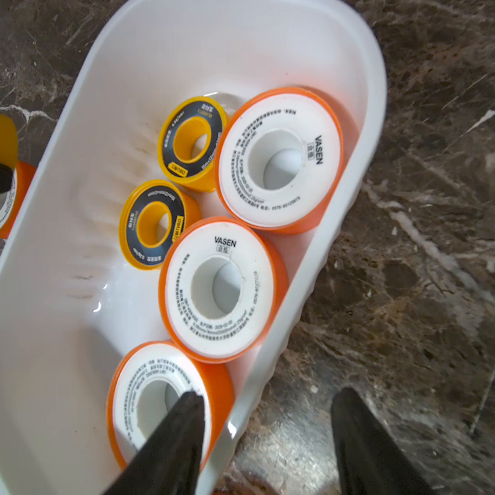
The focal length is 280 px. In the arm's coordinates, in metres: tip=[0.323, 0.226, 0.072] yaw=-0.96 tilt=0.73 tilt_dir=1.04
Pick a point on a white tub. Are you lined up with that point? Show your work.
White tub: at (44, 343)
Where the gripper would land if lowered straight down: (309, 366)
Error right in the picture ~ -0.183 m
Error up in the picture ~ 0.005 m
Picture right, in the arm's axes = (cos(yaw), sin(yaw)) = (cos(-0.96), sin(-0.96)) = (0.574, -0.819)
Picture up, in the arm's axes = (-sin(yaw), cos(yaw)) = (0.819, 0.574)
Move = error right * picture right + error up * picture up = -0.183 * (0.574, -0.819) + 0.005 * (0.819, 0.574) = (-0.101, 0.153) m
Goal = tip + move = (0.323, 0.226) + (-0.101, 0.153) = (0.222, 0.379) m
Distance to move = sqrt((-0.101)**2 + 0.153**2) = 0.183 m
Lined up (within 0.02 m)? 0.183 >= 0.02, so no
